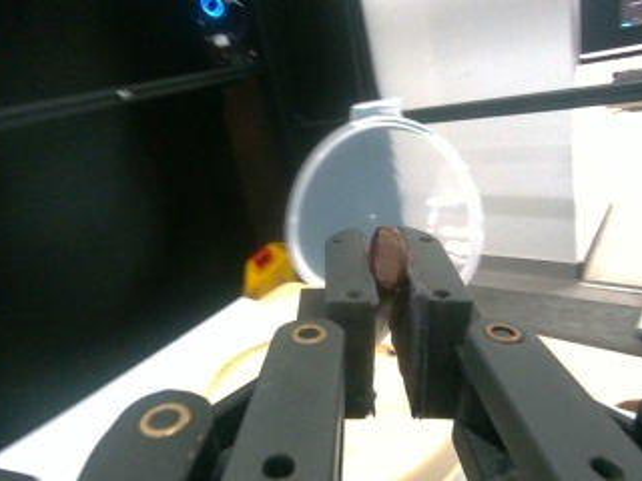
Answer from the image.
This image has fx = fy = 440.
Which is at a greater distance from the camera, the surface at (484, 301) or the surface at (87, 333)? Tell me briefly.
Looks like the surface at (484, 301).

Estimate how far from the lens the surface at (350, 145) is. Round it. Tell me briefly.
Roughly 32 cm from the viewpoint.

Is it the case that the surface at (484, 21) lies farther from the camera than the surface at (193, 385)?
Yes

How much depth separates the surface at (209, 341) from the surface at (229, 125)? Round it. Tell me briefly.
By about 83 cm.

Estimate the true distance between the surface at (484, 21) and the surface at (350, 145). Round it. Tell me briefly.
approx 133 cm

